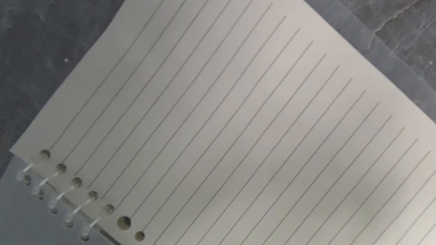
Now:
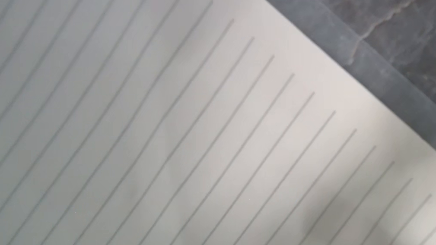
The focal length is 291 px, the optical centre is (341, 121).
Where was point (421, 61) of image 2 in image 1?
[417, 46]
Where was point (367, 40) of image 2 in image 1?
[380, 32]
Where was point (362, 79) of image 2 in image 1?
[377, 59]
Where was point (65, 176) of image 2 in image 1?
[174, 125]
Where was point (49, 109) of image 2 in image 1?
[165, 80]
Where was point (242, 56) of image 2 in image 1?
[295, 43]
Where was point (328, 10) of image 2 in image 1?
[353, 11]
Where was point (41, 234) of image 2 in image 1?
[157, 165]
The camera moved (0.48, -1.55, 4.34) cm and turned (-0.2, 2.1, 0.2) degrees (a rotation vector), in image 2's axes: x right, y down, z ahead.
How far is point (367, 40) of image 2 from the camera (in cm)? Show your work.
Match in image 1: (380, 32)
Lens distortion: small, but non-square pixels can throw off triangulation
Depth: about 9.3 cm
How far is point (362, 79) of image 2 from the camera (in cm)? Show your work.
Match in image 1: (377, 59)
Lens distortion: small
Corrected for the turn = (377, 59) rotated by (0.2, -2.1, -0.2) degrees = (366, 58)
Shift in y = 58 - 79 = -21 px
Pixels from centre = 58 - 121 = -63 px
Depth = (focal length * move down - pixels from centre * move ahead) / shift = (291 * (-1.55) - (-63) * 4.34) / (-21) = (-451.05 - (-273.42)) / (-21) = -177.63 / (-21) = 8.5 cm
